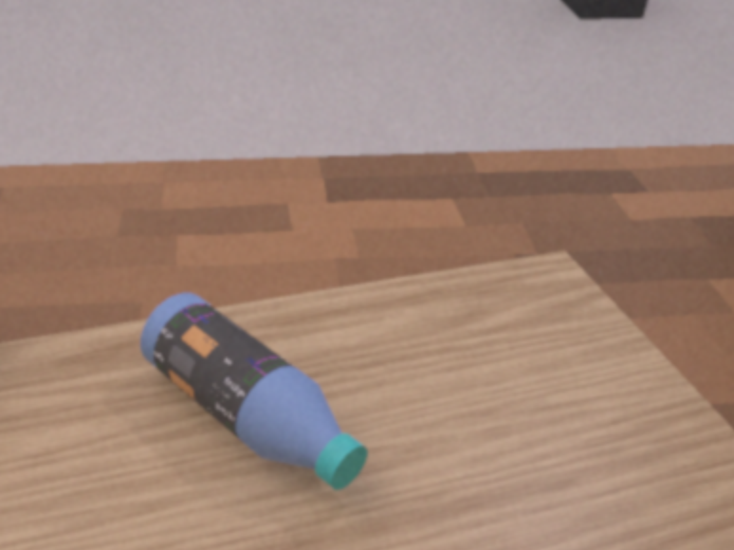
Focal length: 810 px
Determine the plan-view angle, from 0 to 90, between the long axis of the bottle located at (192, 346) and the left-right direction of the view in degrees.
43°
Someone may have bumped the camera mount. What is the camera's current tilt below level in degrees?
36°
